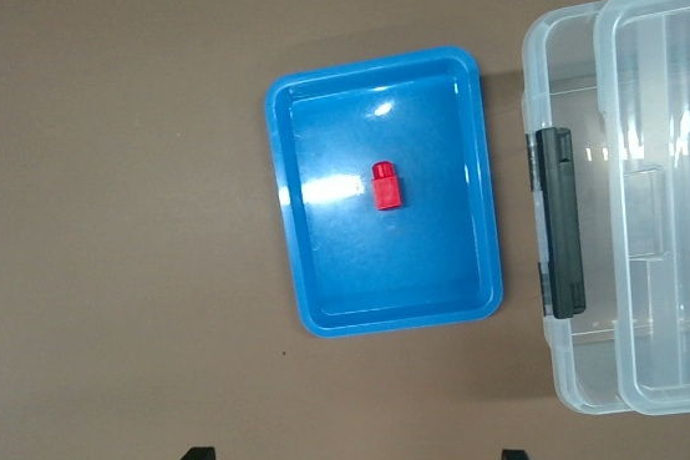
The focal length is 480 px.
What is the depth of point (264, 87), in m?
0.62
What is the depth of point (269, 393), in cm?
68.4
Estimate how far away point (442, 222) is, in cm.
62.9
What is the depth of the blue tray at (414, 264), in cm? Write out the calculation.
Actual size ≈ 33.0 cm
Edge pixels: (367, 62), (408, 327)
Size in the image = √((408 - 367)² + (327 - 62)²) = 268 px
Depth = focal length × actual size / size in the image = 480 × 33.0 / 268 = 59.1 cm
